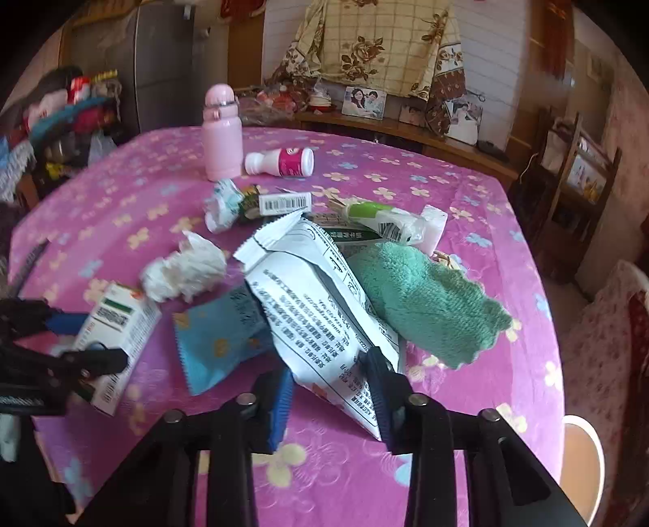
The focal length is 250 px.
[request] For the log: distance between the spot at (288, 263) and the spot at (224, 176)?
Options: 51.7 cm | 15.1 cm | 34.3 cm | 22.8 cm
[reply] 34.3 cm
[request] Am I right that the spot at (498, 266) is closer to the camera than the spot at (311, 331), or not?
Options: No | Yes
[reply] No
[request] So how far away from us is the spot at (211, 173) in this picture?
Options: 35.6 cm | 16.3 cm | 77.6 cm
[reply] 35.6 cm
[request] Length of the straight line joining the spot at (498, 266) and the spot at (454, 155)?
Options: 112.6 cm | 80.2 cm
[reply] 112.6 cm
